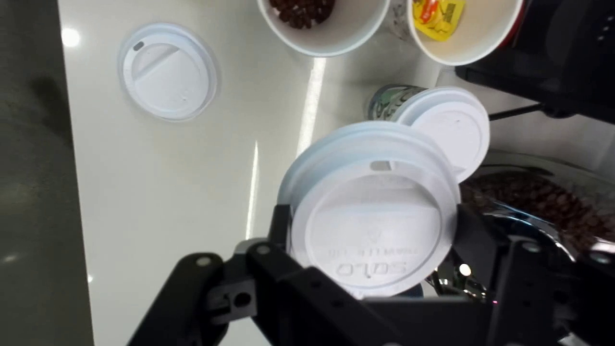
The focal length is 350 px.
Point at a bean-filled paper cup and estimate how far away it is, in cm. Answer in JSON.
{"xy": [348, 28], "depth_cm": 27.1}
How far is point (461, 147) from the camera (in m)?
0.301
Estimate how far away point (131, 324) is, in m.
0.470
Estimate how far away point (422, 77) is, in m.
0.392
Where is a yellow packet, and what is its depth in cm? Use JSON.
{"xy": [445, 19], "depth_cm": 32.8}
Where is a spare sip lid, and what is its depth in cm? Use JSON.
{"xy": [168, 74], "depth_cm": 32.5}
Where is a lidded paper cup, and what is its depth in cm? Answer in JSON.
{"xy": [453, 128], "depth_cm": 29.0}
